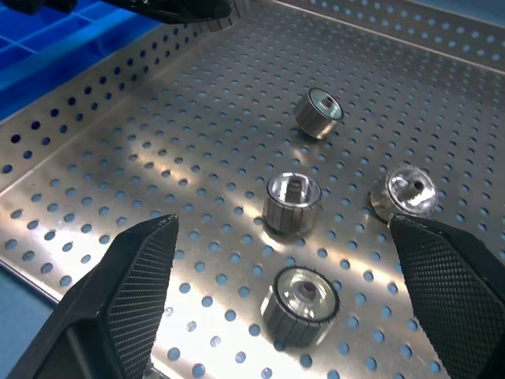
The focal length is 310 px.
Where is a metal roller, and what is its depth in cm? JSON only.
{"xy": [292, 207], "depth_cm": 19.2}
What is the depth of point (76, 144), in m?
0.246
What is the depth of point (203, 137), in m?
0.270
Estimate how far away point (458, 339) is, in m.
0.068
